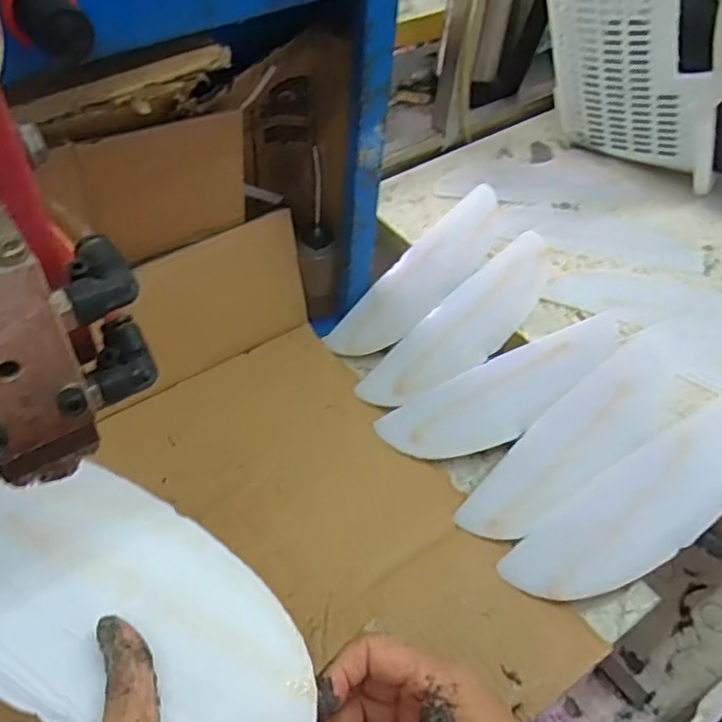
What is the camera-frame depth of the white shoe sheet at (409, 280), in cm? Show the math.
Edges: (330, 350), (496, 197)
Actual span across the view: about 22.6 cm
Apparent span = sqrt((496 - 330)^2 + (350 - 197)^2) = 226 px
Focal length: about 630 px
Distance = focal length * actual span / apparent span = 630 * 22.6 / 226 = 63.0 cm
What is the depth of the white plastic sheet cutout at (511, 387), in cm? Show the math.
Edges: (380, 437), (619, 323)
Actual span across the view: about 23.0 cm
Apparent span = sqrt((619 - 380)^2 + (437 - 323)^2) = 265 px
Distance = focal length * actual span / apparent span = 630 * 23.0 / 265 = 54.7 cm
